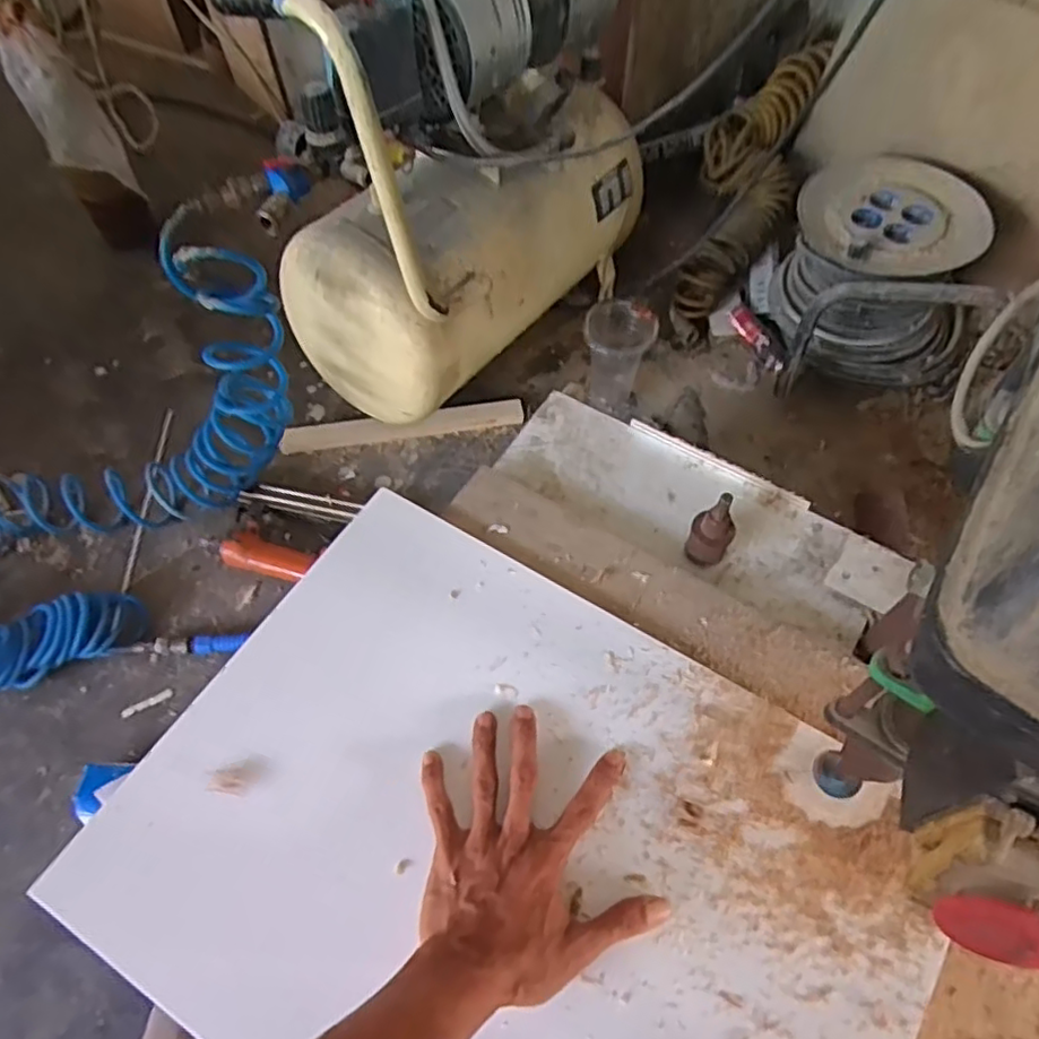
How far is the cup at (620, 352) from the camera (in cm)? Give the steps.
Edges: (630, 301), (592, 407)
True size ≈ 14.6 cm
Size in the image = sqrt((630 - 592)^2 + (407 - 301)^2) = 113 px
Focal length ≈ 710 px
Distance from the camera = focal length * true size / size in the image = 710 * 14.6 / 113 = 91.7 cm
